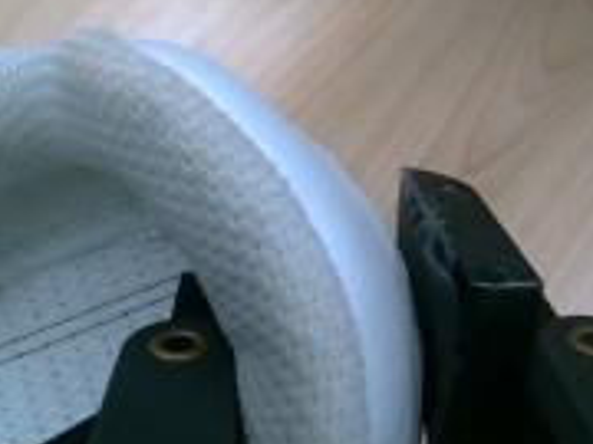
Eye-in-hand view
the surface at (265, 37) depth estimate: 20.4cm
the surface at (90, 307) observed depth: 12.9cm
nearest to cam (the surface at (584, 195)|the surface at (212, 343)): the surface at (212, 343)
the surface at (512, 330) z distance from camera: 7.4cm
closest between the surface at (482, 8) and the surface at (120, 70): the surface at (120, 70)
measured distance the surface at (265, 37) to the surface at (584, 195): 10.6cm
